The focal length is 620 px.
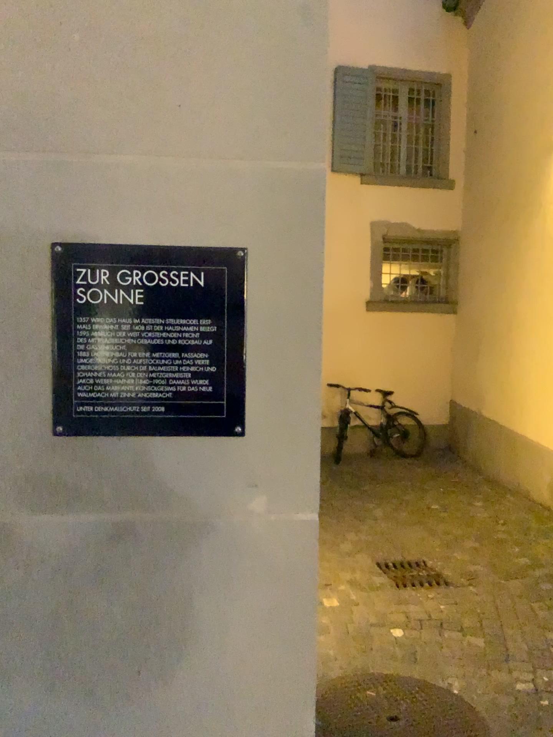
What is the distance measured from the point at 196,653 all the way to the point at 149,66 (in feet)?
2.84

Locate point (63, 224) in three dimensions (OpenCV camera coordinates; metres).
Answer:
(-0.30, -0.20, 0.89)

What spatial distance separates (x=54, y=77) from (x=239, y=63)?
263 millimetres

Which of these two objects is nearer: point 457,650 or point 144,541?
point 144,541

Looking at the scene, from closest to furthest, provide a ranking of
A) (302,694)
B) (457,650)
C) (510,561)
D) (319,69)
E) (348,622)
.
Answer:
1. (319,69)
2. (302,694)
3. (457,650)
4. (348,622)
5. (510,561)

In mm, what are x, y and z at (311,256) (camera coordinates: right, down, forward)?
(52, -152, 902)

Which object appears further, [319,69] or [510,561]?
[510,561]

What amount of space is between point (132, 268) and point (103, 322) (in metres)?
0.09

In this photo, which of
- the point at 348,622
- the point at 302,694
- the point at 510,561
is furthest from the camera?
the point at 510,561

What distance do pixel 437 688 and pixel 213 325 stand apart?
2346 millimetres

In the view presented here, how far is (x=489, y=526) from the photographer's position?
190 inches

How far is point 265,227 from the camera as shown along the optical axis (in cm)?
90

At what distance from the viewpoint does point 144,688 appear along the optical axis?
930 mm

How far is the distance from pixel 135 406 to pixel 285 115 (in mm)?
474

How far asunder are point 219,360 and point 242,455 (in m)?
0.15

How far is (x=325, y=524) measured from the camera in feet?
16.2

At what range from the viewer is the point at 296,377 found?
912 millimetres

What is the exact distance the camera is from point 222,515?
0.92m

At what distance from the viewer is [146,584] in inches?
36.3

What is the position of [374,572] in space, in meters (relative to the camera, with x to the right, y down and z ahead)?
(0.63, 1.35, 3.92)

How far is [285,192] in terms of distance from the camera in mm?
896

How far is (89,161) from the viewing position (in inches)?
34.7

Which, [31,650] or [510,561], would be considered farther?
[510,561]
